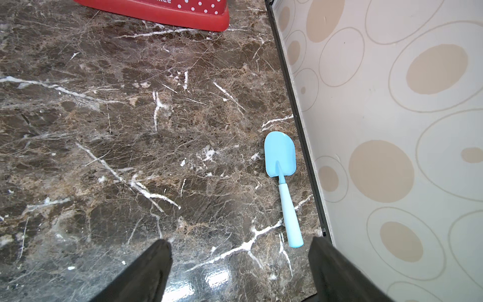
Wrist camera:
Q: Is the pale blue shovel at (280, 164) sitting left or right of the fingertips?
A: right
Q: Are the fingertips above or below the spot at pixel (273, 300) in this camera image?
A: above
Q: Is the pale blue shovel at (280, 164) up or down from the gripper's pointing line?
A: down
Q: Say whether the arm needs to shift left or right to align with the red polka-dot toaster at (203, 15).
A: left
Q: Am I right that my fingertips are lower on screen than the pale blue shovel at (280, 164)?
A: yes
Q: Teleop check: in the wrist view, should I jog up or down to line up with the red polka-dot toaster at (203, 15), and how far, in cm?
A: up: 16.1 cm
